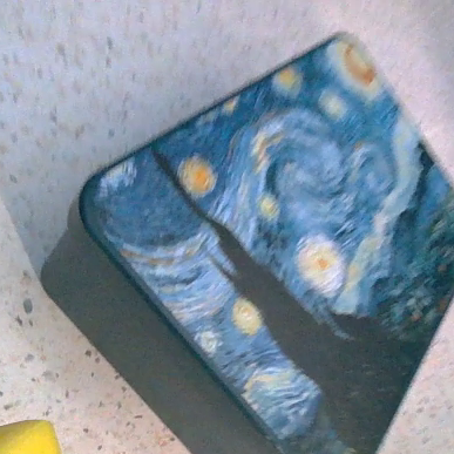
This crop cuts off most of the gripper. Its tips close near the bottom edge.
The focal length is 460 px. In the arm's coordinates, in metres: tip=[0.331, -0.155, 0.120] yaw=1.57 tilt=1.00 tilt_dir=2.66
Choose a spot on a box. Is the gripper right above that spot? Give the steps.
Box: pixel (285, 244)
Going straight down, the gripper lands at: (102, 448)
Gap right in the picture ≈ 0.031 m
Gap up in the picture ≈ 0.067 m
Picture right, in the arm's axes = (cos(yaw), sin(yaw)) = (cos(1.57), sin(1.57)) = (0.001, 1.000)
Picture up, in the arm's axes = (-sin(yaw), cos(yaw)) = (-1.000, 0.001)
Move = gap right * picture right + gap up * picture up = 0.031 * (0.001, 1.000) + 0.067 * (-1.000, 0.001) = (-0.067, 0.031) m
New position = tip + move = (0.331, -0.155) + (-0.067, 0.031) = (0.264, -0.124) m
Length of the move = sqrt((-0.067)^2 + 0.031^2) = 0.074 m
Lined up (within 0.02 m)? 0.074 >= 0.02, so no
